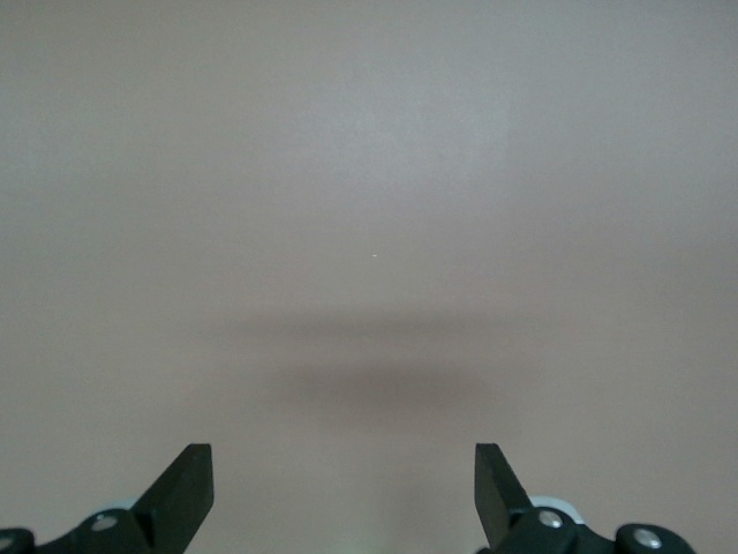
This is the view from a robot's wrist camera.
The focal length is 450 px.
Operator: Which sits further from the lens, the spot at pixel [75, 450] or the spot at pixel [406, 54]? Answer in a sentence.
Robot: The spot at pixel [75, 450] is more distant.
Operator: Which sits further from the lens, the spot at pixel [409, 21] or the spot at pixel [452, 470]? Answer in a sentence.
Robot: The spot at pixel [452, 470] is more distant.
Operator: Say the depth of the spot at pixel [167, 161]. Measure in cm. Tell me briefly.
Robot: About 57.7cm from the camera.
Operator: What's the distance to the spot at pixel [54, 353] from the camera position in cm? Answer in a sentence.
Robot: I'd say 62.4cm.
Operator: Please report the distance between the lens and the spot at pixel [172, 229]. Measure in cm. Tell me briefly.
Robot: Estimated at 59.1cm.
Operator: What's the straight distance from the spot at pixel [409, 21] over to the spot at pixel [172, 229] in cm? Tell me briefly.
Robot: roughly 40.1cm
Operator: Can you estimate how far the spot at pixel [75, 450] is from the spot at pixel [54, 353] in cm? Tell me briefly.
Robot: approx 14.7cm
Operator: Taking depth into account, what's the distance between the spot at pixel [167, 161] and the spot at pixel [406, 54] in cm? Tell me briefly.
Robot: Close to 33.3cm.
